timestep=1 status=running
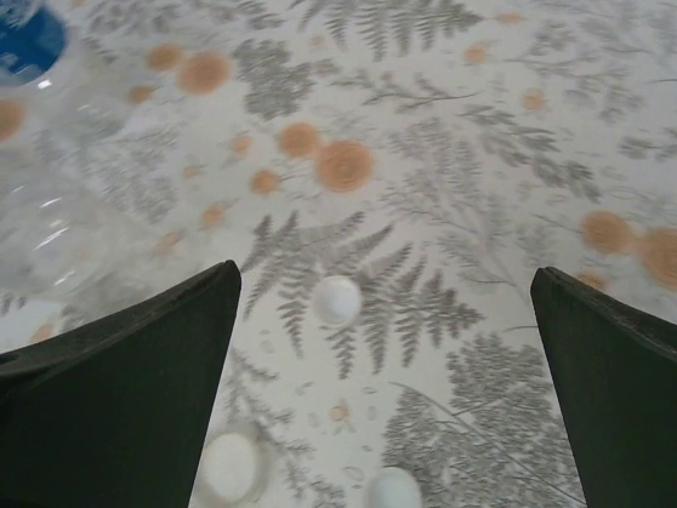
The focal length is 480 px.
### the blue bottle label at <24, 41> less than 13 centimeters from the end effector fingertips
no

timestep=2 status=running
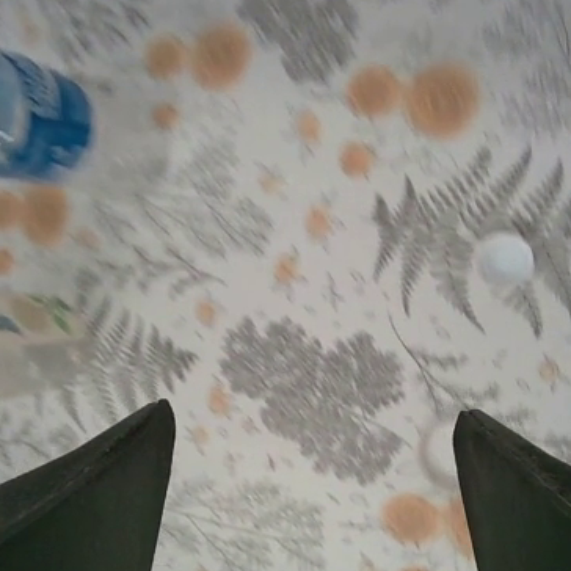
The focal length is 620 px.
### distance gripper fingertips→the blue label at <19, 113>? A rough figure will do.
approximately 25 centimeters

